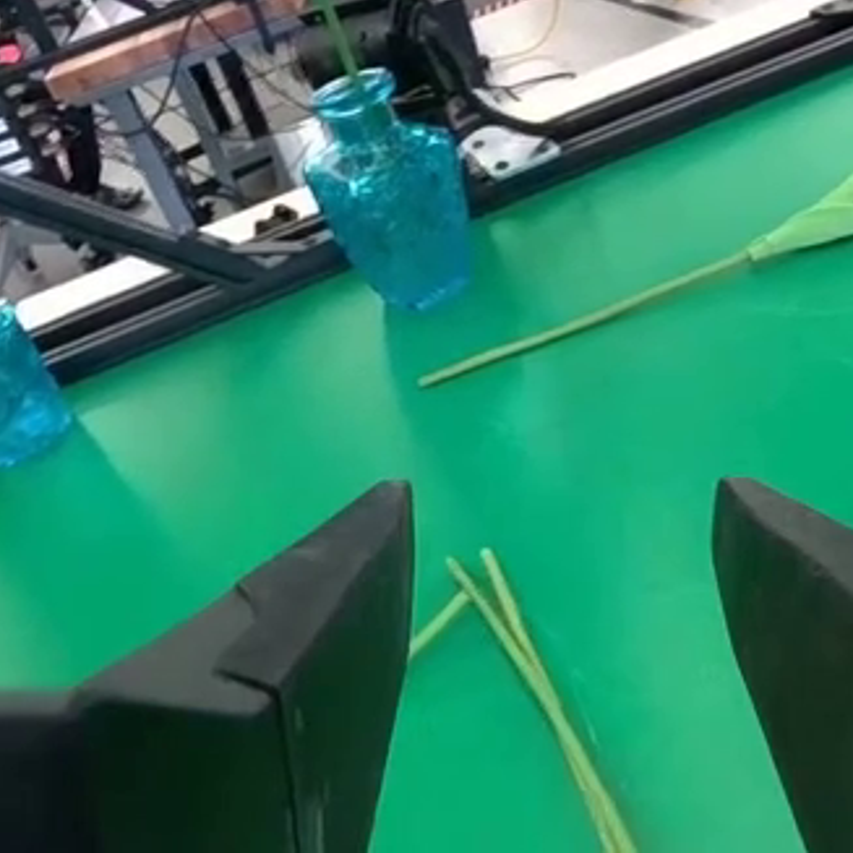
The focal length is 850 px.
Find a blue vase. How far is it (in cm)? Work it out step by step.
Position in the image: (384, 176)
Edge pixels: (338, 79), (448, 298)
Apparent size = sqrt((448 - 338)**2 + (298 - 79)**2) = 245 px
True size ~ 13.3 cm
Distance from the camera = focal length * true size / apparent size = 850 * 13.3 / 245 = 46.1 cm
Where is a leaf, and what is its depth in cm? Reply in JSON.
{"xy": [836, 223], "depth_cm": 42.1}
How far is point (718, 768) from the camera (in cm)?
24.4
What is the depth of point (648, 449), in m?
0.352
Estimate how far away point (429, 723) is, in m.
0.279
